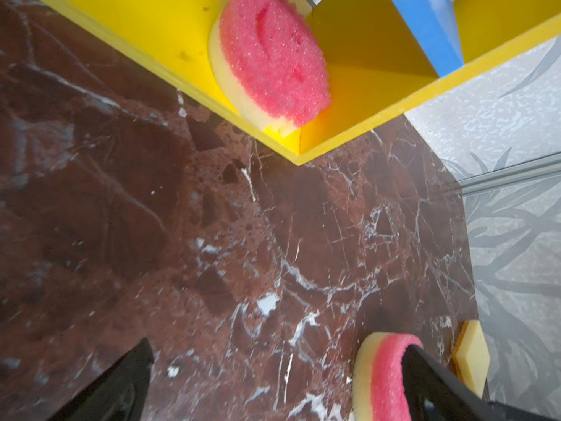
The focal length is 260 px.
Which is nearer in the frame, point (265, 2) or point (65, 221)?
point (65, 221)

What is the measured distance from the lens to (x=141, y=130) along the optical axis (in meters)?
0.165

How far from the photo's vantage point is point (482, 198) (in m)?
0.683

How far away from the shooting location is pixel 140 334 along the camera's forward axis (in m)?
0.141

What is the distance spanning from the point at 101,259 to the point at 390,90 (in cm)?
20.8

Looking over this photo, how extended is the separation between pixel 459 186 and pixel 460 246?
0.551ft

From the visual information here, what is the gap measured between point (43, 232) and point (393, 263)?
355 millimetres

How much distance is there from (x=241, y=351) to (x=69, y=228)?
4.96 inches

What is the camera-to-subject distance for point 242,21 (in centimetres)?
17.6

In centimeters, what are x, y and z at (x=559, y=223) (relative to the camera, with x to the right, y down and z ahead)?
(59.7, 2.7, 56.2)

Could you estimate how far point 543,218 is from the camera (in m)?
0.584

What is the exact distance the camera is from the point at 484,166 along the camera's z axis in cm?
65.4

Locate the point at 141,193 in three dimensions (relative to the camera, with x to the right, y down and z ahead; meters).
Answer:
(-0.086, -0.009, 0.157)

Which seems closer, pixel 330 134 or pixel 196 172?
pixel 196 172

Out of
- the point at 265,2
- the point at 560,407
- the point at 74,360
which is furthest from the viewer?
the point at 560,407

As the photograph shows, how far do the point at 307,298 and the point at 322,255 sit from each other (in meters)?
0.045

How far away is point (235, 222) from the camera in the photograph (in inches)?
7.78

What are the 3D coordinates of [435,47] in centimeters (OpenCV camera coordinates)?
(7.9, -7.8, 13.4)

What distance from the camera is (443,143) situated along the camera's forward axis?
60.7 centimetres

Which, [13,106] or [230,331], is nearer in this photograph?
[13,106]

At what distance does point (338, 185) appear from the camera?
301 millimetres

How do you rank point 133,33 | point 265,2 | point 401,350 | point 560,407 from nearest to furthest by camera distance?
point 133,33 → point 265,2 → point 401,350 → point 560,407

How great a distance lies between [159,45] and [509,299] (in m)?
0.772
